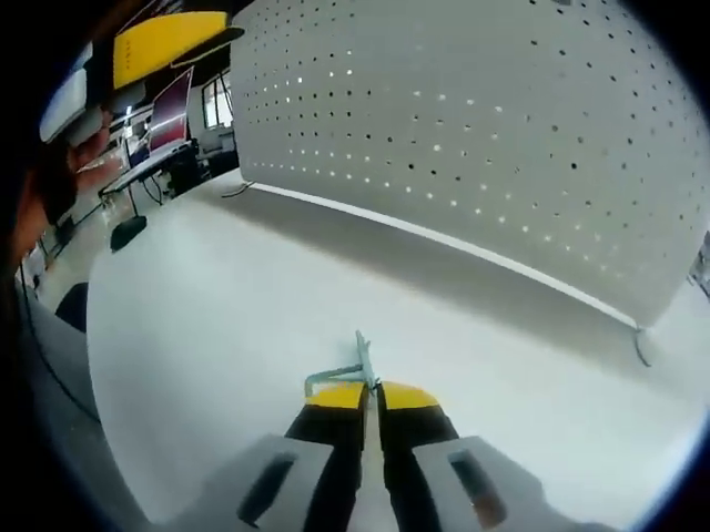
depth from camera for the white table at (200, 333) Approx. 151 millimeters
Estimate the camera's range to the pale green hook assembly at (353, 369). Approx. 138 millimeters
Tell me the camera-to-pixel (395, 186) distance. Approx. 244 millimeters
